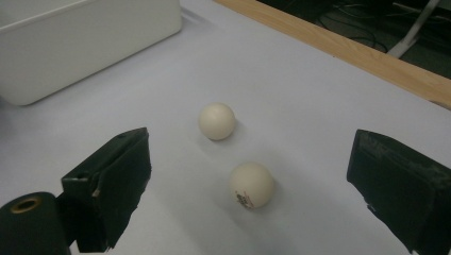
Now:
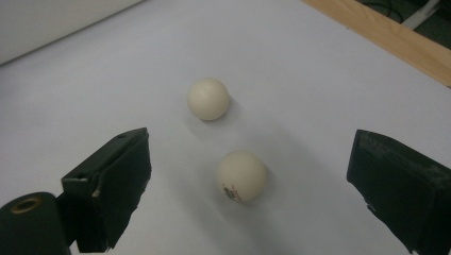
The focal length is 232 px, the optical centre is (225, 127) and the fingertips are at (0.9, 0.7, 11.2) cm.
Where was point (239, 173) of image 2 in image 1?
[250, 180]
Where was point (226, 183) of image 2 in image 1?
[238, 190]
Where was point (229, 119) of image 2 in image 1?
[235, 138]
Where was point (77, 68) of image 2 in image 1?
[98, 102]
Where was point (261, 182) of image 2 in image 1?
[269, 190]
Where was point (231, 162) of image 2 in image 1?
[242, 171]
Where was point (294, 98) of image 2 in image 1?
[293, 118]
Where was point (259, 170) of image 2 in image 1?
[267, 179]
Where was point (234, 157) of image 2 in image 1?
[244, 167]
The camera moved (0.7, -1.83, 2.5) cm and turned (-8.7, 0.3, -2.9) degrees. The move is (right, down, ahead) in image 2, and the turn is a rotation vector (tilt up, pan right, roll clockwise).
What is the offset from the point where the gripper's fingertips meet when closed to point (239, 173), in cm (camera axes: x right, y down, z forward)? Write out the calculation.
In image 1: (250, 180)
Lens distortion: small
Without the rotation = (250, 180) rotated by (8.7, -0.3, 2.9) degrees = (246, 145)
Parallax in y = 145 - 173 = -28 px
Pixels from centre = 145 - 127 = 18 px
Depth = (focal length * move down - pixels from centre * move ahead) / parallax = (232 * (-1.83) - 18 * 2.5) / (-28) = (-424.56 - 45) / (-28) = -469.56 / (-28) = 16.8 cm
Right of the camera = (x - centre x) * depth / focal length = (239 - 225) * 16.8 / 232 = 1.0 cm
Down from the camera = (y - centre y) * depth / focal length = (173 - 127) * 16.8 / 232 = 3.3 cm
Offset = (right, down, depth) - fingertips = (1.0, 3.3, 16.8) - (0.9, 0.7, 11.2) = (0.1, 2.6, 5.6) cm
Would closing now pinch that exact spot? no
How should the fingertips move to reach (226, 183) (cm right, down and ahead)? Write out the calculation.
In image 1: (238, 190)
Lens distortion: small
Without the rotation = (238, 190) rotated by (8.7, -0.3, 2.9) degrees = (234, 154)
Parallax in y = 154 - 183 = -29 px
Pixels from centre = 154 - 127 = 27 px
Depth = (focal length * move down - pixels from centre * move ahead) / parallax = (232 * (-1.83) - 27 * 2.5) / (-29) = (-424.56 - 67.5) / (-29) = -492.06 / (-29) = 17.0 cm
Right of the camera = (x - centre x) * depth / focal length = (226 - 225) * 17.0 / 232 = 0.1 cm
Down from the camera = (y - centre y) * depth / focal length = (183 - 127) * 17.0 / 232 = 4.1 cm
Offset = (right, down, depth) - fingertips = (0.1, 4.1, 17.0) - (0.9, 0.7, 11.2) = (-0.8, 3.4, 5.8) cm
Would closing now pinch that exact spot? no
